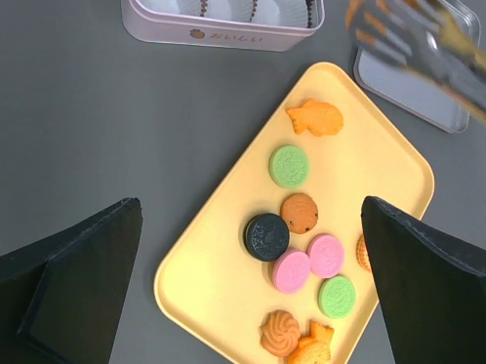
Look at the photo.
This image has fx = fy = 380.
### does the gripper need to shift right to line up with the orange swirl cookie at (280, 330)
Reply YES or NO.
YES

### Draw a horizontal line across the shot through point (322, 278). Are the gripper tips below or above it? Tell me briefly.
In the shot, the gripper tips are above point (322, 278).

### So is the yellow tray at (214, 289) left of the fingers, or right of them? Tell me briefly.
Easy: left.

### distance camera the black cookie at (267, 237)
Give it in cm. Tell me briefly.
The black cookie at (267, 237) sits about 36.3 cm away.

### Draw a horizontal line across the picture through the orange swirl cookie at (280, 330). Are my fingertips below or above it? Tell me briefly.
In the picture, the fingertips are above the orange swirl cookie at (280, 330).

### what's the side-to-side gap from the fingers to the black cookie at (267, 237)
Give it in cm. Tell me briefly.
That's 1.7 cm right.

